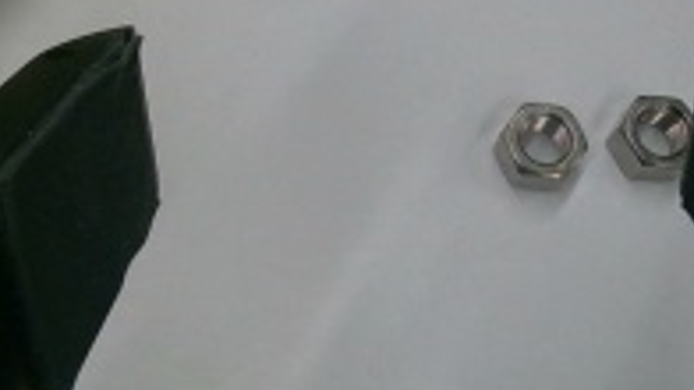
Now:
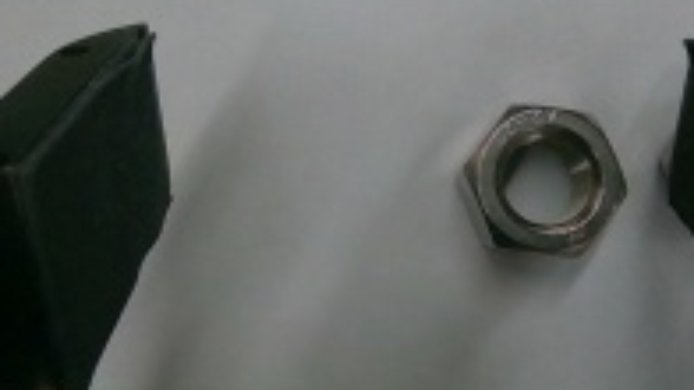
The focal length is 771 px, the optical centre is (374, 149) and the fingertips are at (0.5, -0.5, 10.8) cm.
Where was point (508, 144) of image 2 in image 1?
[523, 128]
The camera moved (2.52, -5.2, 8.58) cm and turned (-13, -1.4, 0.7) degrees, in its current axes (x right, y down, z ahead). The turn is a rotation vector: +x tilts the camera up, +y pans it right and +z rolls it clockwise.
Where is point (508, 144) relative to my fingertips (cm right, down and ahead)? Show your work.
In image 1: (523, 128)
Lens distortion: small
Corrected for the turn = (523, 128) rotated by (13, 1.4, -0.7) degrees = (547, -54)
Disparity in y = -54 − 144 = -198 px
Pixels from centre = -54 − 149 = -203 px
Depth = (focal length × move down − pixels from centre × move ahead) ÷ disparity = (771 × (-5.2) − (-203) × 8.58) ÷ (-198) = (-4009.2 − (-1741.74)) ÷ (-198) = -2267.46 ÷ (-198) = 11.5 cm
Right of the camera = (x − centre x) × depth ÷ focal length = (508 − 374) × 11.5 ÷ 771 = 2.0 cm
Down from the camera = (y − centre y) × depth ÷ focal length = (144 − 149) × 11.5 ÷ 771 = -0.1 cm
From the fingertips = (right, down, depth) − fingertips = (2.0, -0.1, 11.5) − (0.5, -0.5, 10.8) = (1.5, 0.4, 0.7) cm
Between the fingers? maybe
